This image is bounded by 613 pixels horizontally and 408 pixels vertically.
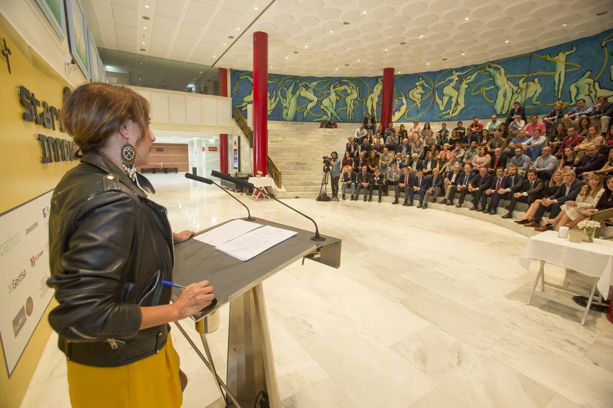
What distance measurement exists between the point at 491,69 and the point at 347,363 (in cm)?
1273

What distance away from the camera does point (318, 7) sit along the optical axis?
7156mm

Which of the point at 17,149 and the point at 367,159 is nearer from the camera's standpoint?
the point at 17,149

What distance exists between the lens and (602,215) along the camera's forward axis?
362cm

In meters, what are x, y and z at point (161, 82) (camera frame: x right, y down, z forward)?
(-6.76, -5.68, 13.33)

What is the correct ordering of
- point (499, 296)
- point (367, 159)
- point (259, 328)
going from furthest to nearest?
point (367, 159), point (499, 296), point (259, 328)

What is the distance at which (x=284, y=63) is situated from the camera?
11.7m

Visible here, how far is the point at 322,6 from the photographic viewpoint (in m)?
7.14

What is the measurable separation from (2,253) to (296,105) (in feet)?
45.9

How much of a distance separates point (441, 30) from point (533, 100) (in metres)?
4.47

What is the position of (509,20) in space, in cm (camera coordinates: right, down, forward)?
(537, -486, 756)

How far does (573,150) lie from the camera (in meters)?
5.95

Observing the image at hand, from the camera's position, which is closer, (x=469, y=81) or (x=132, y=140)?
(x=132, y=140)

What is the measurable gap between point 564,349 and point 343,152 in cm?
1153

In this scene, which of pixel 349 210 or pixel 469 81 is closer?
pixel 349 210

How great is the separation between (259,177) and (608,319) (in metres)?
7.70

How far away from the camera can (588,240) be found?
8.71 ft

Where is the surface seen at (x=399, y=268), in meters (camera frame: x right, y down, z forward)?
(1.14, 0.79, 3.50)

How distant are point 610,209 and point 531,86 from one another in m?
8.42

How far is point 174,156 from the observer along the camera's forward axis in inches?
838

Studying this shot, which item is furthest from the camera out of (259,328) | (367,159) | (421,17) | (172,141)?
(172,141)

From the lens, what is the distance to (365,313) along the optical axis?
248 cm

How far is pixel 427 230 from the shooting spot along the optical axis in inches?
215
